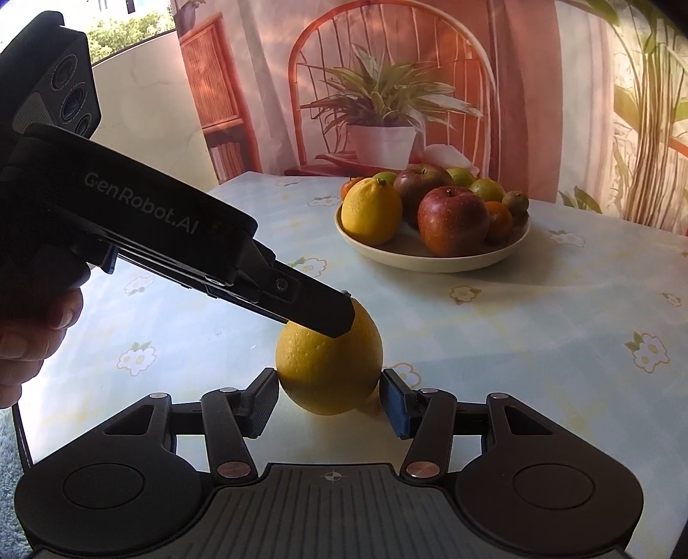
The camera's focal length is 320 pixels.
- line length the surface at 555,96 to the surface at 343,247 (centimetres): 42.4
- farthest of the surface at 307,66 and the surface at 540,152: surface at 307,66
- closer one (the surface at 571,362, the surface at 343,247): surface at 571,362
